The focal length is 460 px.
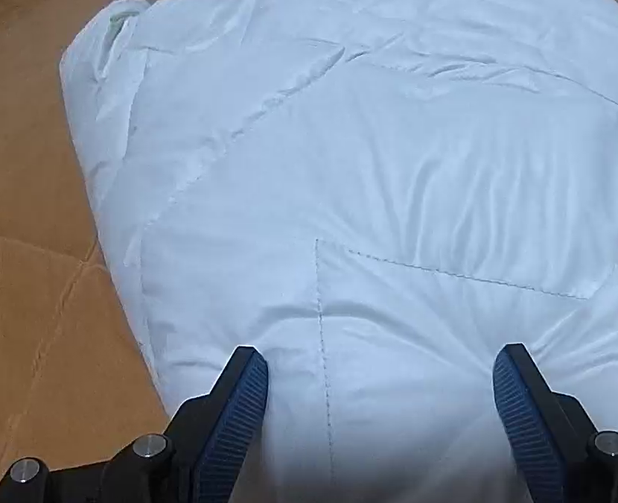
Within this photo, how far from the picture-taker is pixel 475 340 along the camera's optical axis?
0.382 ft

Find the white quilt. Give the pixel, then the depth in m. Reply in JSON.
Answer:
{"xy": [389, 153], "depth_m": 0.148}

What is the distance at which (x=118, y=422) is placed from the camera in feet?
0.679

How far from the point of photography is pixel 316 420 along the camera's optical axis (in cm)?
11.0

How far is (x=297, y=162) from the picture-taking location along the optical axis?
0.499 feet

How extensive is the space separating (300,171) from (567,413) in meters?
0.109

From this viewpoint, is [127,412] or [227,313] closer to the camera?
[227,313]

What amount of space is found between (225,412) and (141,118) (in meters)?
0.139

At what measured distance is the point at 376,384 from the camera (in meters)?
0.111

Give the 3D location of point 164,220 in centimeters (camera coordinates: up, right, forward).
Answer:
(1.0, -5.0, 15.2)

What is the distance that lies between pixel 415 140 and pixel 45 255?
0.277m

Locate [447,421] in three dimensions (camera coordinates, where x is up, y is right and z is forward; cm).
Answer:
(-4.2, 3.3, 10.4)

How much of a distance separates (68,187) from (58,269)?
0.294 feet

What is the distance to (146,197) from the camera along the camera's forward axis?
161mm

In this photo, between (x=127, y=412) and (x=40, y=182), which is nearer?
(x=127, y=412)

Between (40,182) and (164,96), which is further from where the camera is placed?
(40,182)

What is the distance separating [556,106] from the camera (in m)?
0.152

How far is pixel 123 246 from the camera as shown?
0.158 m
